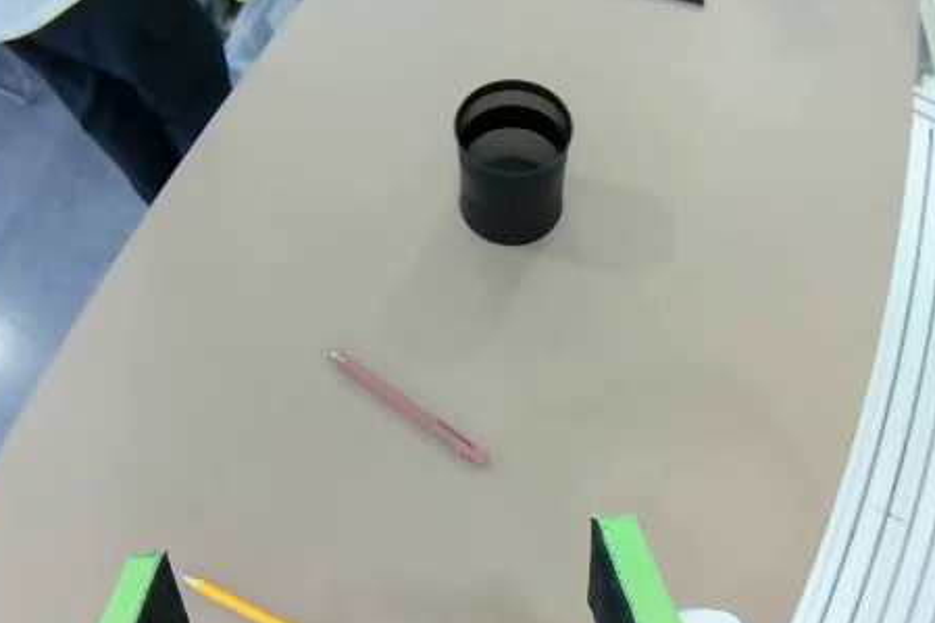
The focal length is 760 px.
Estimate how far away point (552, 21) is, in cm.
65.7
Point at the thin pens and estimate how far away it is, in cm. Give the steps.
Location: (413, 411)
Edge pixels: (330, 354), (488, 466)
Apparent size = √((488 - 330)² + (466 - 354)²) = 194 px
Real size ≈ 14.3 cm
Depth = focal length · real size / apparent size = 760 · 14.3 / 194 = 56.0 cm
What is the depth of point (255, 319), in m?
0.589
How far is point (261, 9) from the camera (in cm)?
175.5
